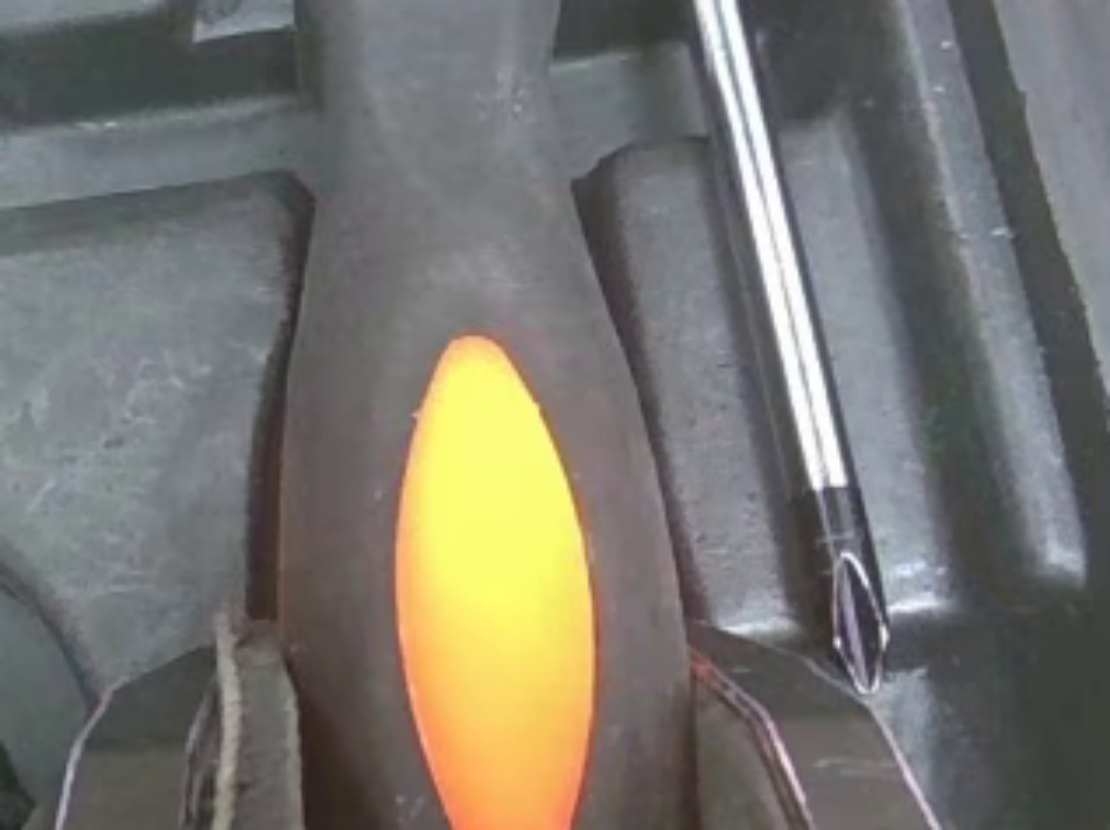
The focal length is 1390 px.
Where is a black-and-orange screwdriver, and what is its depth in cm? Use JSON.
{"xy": [477, 565], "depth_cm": 7.9}
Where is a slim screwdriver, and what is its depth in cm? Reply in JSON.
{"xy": [835, 513], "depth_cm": 11.1}
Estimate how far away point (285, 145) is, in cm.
13.6
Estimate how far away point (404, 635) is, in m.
0.08
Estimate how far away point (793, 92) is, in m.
0.12
